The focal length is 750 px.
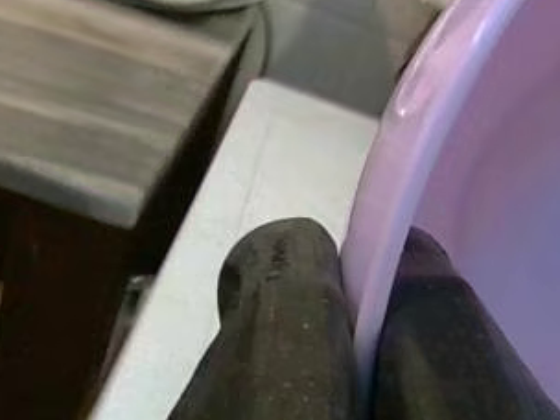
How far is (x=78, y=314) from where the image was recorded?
0.42 m

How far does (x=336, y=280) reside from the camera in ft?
0.25

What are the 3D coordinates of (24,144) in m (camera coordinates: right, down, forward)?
(-0.132, -0.034, 0.383)

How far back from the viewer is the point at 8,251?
40.6 cm

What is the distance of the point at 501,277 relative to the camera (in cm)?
12.5

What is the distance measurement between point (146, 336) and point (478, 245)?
0.527ft

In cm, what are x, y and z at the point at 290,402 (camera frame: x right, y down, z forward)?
(0.1, 1.5, 6.0)

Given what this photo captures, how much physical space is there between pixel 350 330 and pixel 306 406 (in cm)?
1.3

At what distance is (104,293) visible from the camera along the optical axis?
0.41 metres

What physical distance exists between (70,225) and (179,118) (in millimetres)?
133

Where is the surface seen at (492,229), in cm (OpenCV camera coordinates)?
(3.5, 0.3, 12.2)

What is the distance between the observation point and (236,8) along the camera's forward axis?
0.84 meters

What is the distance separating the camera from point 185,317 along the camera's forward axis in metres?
0.27

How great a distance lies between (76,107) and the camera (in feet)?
1.47

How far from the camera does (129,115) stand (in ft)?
1.54

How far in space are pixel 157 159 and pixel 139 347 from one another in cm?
19.1

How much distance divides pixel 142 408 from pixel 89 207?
0.17 meters
